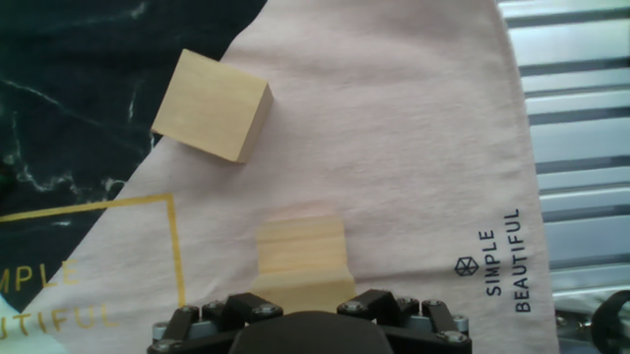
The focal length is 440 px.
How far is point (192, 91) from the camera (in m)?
0.298
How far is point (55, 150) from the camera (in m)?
0.353
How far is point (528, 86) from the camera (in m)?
0.364
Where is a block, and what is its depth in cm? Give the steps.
Position in the image: (213, 112)
Edge pixels: (198, 148), (230, 67)
Span in the image = sqrt((230 - 198)**2 + (148 - 67)**2) = 87 px
Physical span ~ 5.8 cm
Depth = focal length * physical span / span in the image = 440 * 5.8 / 87 = 29.3 cm
